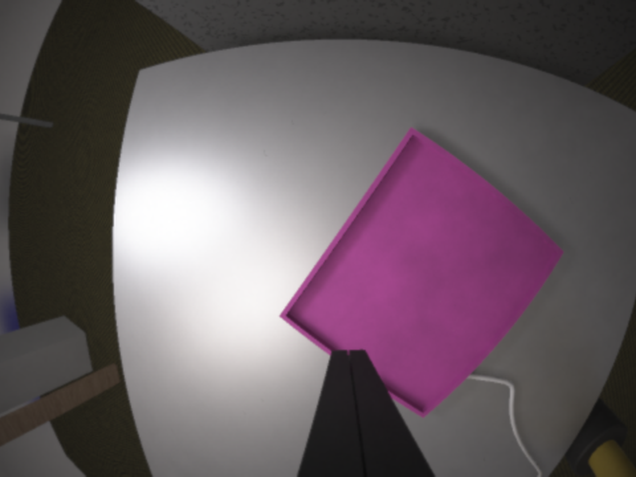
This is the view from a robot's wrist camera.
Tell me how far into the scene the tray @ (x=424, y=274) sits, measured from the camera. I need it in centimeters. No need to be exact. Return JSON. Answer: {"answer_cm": 22}
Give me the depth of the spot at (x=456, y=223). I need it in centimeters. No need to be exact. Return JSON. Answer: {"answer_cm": 21}
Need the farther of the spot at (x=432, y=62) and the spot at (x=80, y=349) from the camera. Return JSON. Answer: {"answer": "spot at (x=80, y=349)"}
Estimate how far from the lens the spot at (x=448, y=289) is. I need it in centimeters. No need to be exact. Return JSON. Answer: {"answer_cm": 21}
